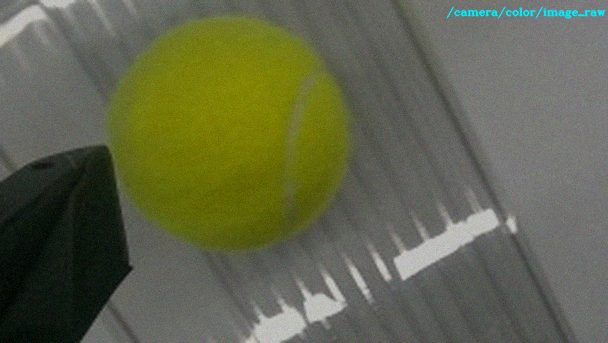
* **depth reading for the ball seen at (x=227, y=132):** 143 mm
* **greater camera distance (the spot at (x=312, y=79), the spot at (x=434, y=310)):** the spot at (x=434, y=310)
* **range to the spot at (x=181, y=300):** 209 mm
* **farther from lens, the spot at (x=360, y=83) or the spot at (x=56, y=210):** the spot at (x=360, y=83)
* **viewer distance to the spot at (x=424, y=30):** 189 mm
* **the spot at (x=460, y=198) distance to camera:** 198 mm
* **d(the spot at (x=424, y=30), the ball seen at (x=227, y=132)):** 88 mm
